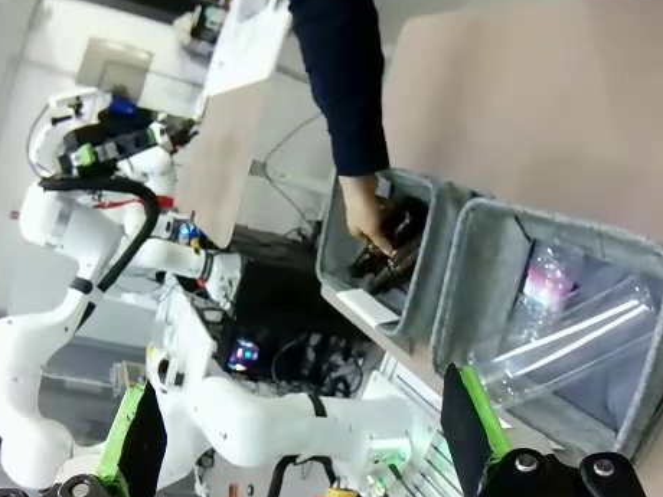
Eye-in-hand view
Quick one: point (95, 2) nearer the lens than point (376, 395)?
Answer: No
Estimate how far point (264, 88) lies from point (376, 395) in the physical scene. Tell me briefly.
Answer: Straight line: 1.18m.
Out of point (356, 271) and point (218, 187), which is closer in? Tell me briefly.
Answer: The closer one is point (356, 271).
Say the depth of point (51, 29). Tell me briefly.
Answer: Close to 4.46m.
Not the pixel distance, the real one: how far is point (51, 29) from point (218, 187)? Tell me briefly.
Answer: Just about 4.00m.
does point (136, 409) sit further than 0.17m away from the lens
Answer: No
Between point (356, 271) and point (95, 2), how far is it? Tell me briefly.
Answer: Roughly 5.05m.
